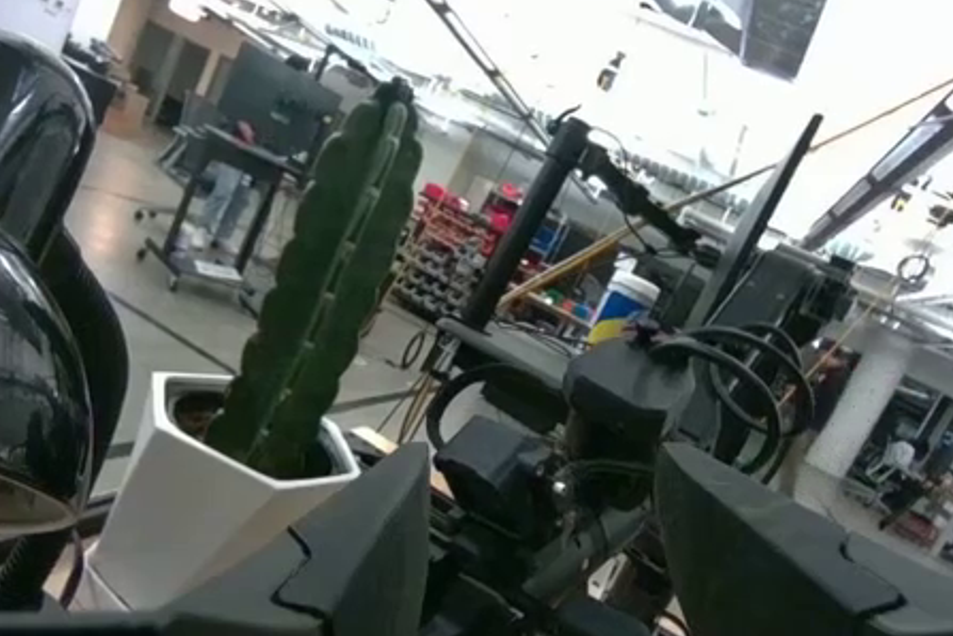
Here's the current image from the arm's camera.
What's the offset between my fingertips and the cactus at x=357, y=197, per axis of my own frame, in cm? Use signs: + is right and down and forward.
=> [-8.2, -0.6, 29.4]
